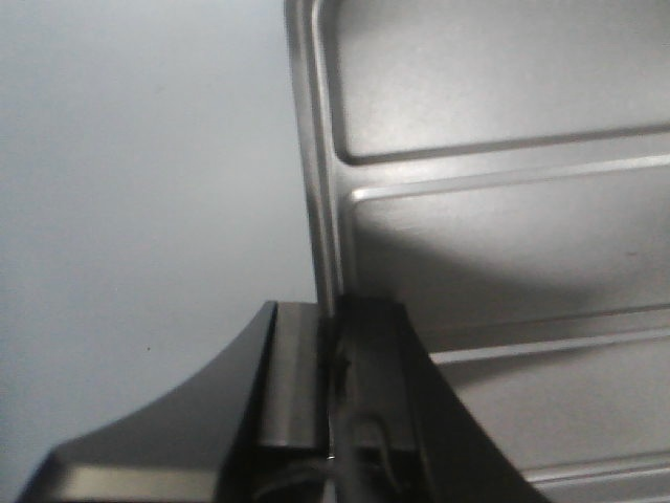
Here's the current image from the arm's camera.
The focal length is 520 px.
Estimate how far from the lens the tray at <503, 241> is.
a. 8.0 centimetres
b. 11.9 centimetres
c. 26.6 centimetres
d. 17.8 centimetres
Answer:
b
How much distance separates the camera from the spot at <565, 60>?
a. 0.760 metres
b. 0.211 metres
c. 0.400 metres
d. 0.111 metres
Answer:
d
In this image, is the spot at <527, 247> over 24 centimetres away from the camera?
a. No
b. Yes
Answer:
a
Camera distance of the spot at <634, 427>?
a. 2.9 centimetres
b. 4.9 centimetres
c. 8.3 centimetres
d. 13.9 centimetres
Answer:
d
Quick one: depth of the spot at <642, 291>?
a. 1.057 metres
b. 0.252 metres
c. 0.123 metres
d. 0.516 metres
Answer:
c
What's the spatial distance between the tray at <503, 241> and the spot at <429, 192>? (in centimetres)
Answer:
2.1 centimetres.
